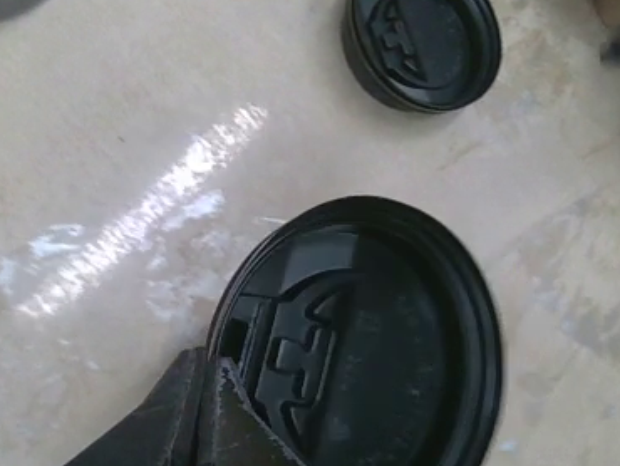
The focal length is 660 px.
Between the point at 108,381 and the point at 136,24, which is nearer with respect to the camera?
the point at 108,381

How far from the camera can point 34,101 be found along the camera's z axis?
29.4 centimetres

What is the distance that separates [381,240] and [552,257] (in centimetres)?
24.1

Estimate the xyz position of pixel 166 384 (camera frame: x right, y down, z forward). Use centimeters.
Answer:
(-2.6, 2.8, 11.7)

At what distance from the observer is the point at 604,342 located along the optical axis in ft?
1.268

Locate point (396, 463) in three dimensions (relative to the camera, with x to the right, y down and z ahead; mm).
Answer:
(22, 60, 169)

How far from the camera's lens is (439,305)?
18.5 centimetres

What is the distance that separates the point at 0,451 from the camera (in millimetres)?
262

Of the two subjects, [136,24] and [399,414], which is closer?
[399,414]

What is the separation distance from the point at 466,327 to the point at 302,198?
163 millimetres

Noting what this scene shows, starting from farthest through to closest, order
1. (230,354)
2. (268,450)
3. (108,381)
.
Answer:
(108,381) → (230,354) → (268,450)

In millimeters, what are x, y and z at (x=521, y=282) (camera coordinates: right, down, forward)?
(116, 28, 374)

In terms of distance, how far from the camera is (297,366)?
16.6 cm

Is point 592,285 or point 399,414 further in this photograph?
point 592,285

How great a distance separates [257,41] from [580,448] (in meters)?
0.281

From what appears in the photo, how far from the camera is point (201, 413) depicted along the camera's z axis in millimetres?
104

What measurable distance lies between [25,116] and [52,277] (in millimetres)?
76

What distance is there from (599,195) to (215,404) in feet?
1.160

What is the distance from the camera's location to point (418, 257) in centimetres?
17.7

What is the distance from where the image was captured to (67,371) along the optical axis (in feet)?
0.912

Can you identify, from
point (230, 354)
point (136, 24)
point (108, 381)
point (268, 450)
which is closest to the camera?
point (268, 450)

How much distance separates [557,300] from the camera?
1.246 ft

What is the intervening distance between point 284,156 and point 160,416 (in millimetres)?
244
